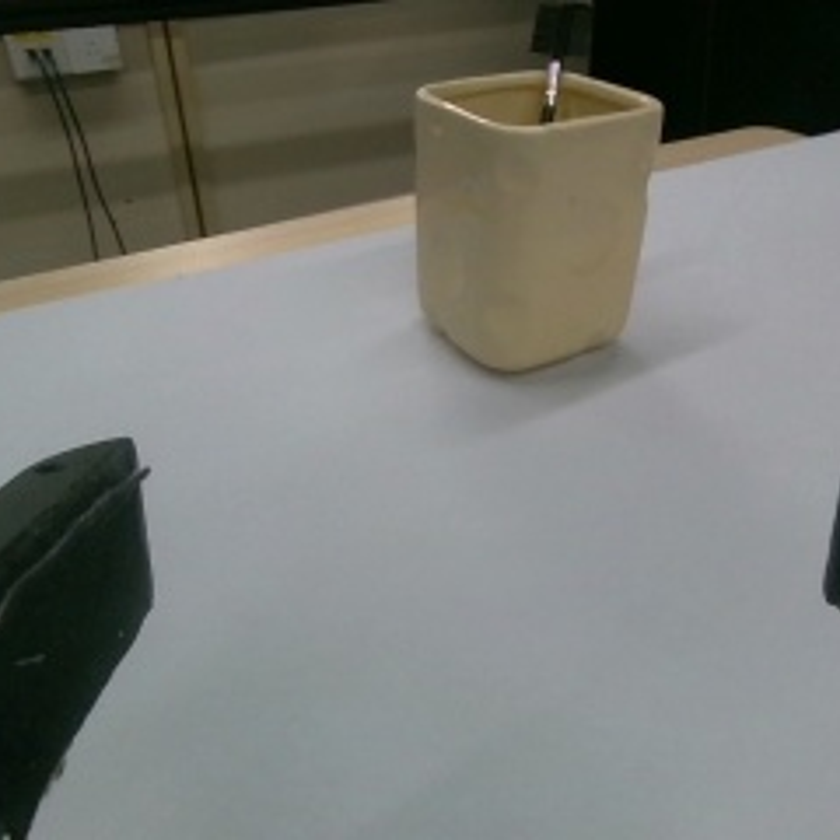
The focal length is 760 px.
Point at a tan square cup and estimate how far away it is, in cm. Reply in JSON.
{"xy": [530, 183], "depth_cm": 27.9}
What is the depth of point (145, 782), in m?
0.187
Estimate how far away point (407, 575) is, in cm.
24.2
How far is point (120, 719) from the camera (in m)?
0.201
